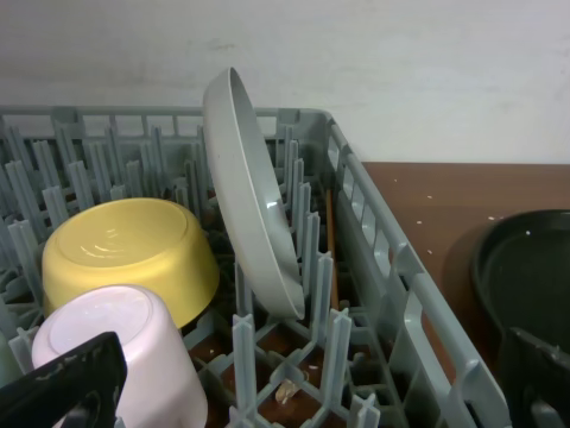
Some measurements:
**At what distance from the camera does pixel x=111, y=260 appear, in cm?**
23.7 centimeters from the camera.

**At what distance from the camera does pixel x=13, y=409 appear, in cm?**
6.6 centimeters from the camera.

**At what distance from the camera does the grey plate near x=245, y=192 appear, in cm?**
19.4 centimeters from the camera.

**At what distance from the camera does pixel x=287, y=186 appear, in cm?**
46.9 centimeters from the camera.

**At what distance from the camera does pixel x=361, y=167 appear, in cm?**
36.1 centimeters from the camera.

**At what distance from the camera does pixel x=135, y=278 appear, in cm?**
23.1 centimeters from the camera.

